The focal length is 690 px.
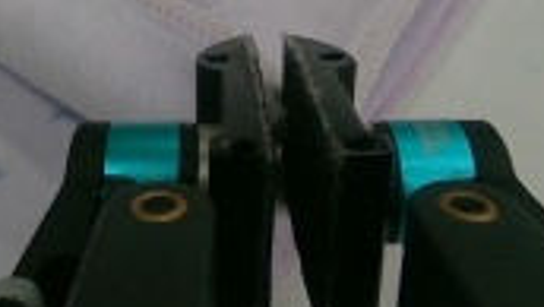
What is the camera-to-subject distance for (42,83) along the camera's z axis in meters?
0.146

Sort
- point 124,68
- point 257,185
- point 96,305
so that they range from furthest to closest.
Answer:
1. point 124,68
2. point 257,185
3. point 96,305

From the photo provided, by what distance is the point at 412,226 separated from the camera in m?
0.072

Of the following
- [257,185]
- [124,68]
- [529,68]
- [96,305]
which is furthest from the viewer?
[529,68]

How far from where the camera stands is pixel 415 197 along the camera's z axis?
7.4cm

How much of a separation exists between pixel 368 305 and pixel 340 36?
9.1 centimetres

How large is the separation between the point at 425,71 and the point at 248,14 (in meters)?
0.044

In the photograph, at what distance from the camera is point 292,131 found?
98 mm

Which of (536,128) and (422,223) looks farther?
(536,128)

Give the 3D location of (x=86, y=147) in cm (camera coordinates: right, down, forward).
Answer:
(-2.3, -0.1, 8.3)

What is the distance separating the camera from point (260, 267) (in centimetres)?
8.3

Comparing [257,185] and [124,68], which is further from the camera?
[124,68]

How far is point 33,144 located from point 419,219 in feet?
0.316

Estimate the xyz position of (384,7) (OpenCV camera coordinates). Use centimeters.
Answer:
(2.7, -3.6, 16.8)

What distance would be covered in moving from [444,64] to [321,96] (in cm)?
8.7

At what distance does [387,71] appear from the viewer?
0.164 metres

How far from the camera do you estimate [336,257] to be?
0.082 meters

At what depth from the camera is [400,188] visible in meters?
0.083

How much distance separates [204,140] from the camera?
0.085 m

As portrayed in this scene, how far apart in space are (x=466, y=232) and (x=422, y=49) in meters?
0.107

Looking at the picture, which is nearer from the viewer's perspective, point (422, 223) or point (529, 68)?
point (422, 223)

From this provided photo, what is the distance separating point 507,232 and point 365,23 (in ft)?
0.340

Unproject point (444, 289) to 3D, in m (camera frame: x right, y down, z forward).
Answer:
(0.015, 0.012, 0.066)
